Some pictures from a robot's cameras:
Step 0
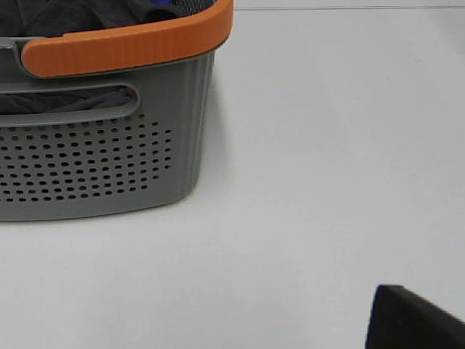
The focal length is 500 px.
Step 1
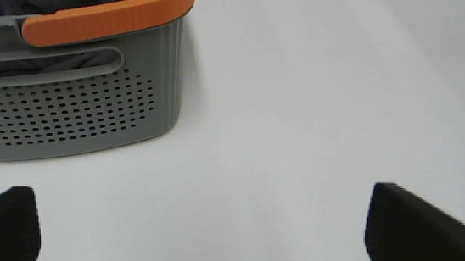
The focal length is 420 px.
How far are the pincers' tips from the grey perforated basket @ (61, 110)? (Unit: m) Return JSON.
{"estimate_m": 0.303}
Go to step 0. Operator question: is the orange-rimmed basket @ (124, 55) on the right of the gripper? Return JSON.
{"estimate": false}
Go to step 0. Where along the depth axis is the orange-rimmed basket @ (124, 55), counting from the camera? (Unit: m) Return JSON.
{"estimate_m": 0.311}
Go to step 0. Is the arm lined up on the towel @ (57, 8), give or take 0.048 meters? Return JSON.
{"estimate": false}
